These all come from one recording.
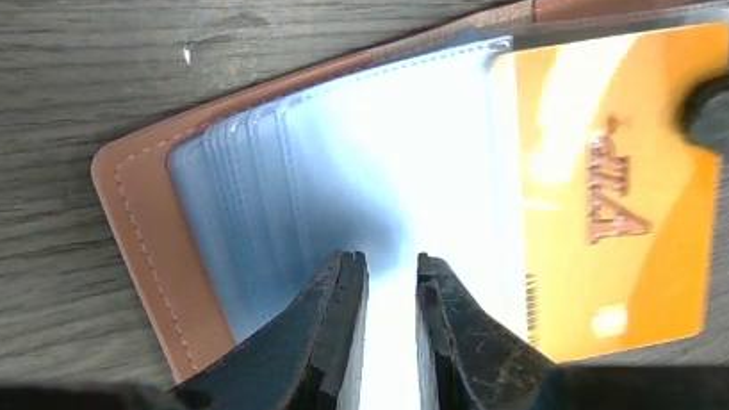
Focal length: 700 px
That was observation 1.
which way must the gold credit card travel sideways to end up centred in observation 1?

left

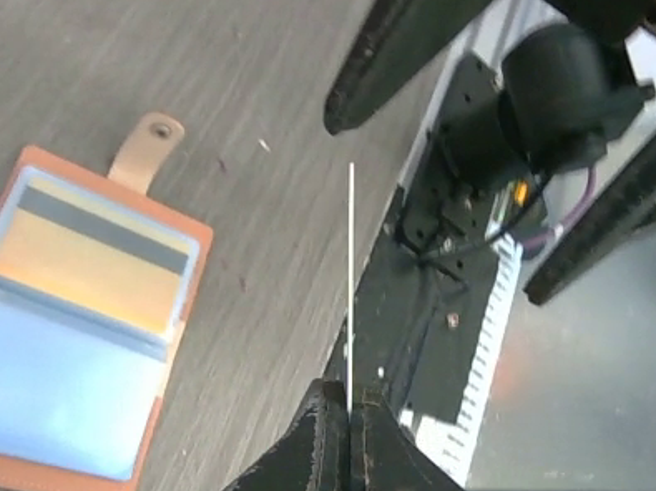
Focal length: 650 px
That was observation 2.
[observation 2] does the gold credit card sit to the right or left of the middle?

left

